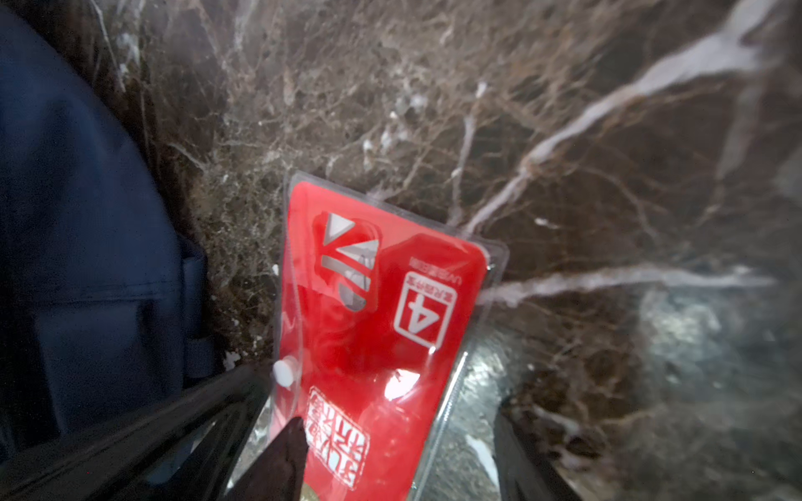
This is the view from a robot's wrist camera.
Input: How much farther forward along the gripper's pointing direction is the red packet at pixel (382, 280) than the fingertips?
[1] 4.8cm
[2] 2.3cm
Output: 2
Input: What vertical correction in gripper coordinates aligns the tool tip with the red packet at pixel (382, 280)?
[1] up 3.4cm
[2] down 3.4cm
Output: 1
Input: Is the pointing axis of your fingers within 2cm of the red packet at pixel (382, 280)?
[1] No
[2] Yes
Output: 1
